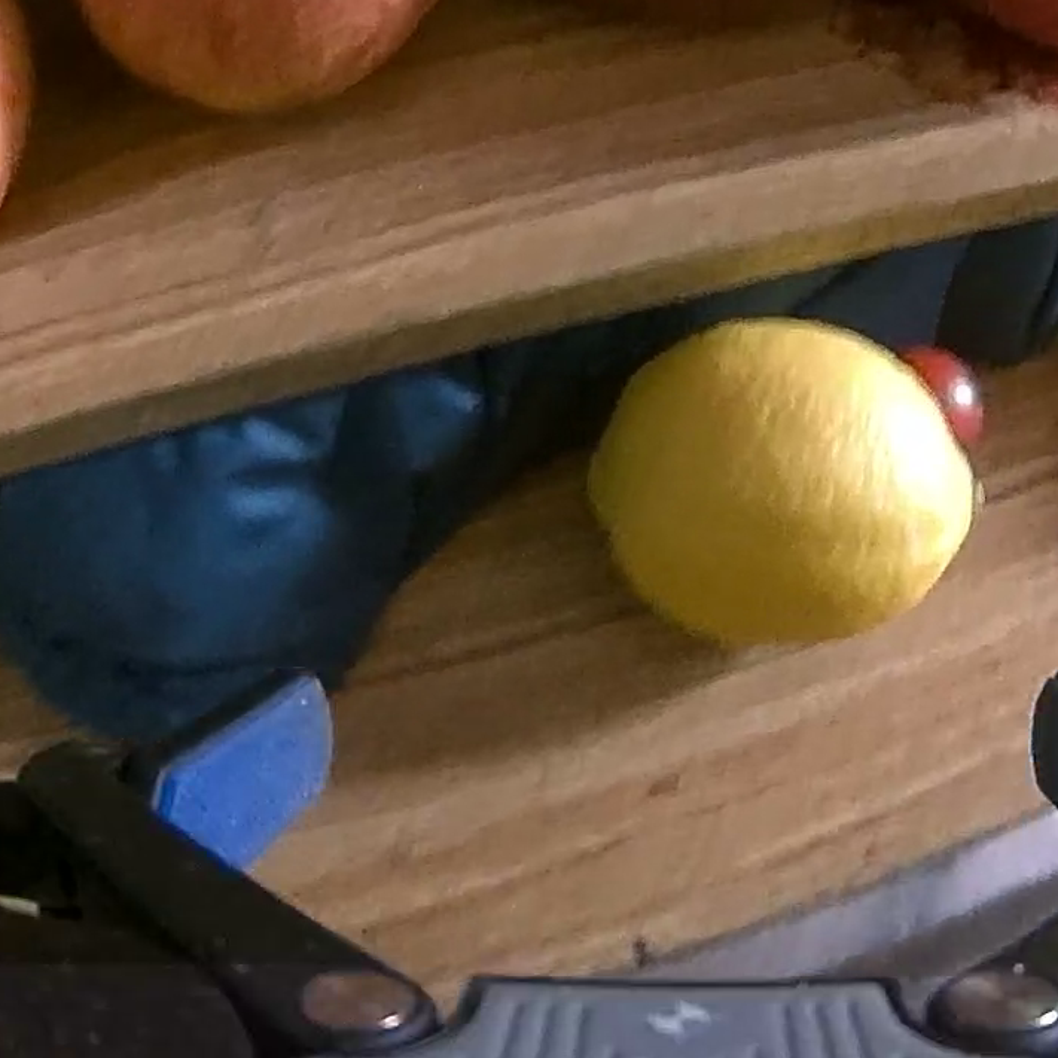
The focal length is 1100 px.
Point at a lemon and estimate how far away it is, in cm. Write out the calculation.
Pixel: (783, 485)
Edges: (617, 563), (937, 404)
Size in the image = √((937 − 617)² + (563 − 404)²) = 357 px
Physical size ≈ 5.7 cm
Depth = focal length × physical size ÷ size in the image = 1100 × 5.7 ÷ 357 = 17.6 cm
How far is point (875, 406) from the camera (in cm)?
16.9
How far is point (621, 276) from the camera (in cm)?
16.0
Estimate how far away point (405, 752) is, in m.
0.187
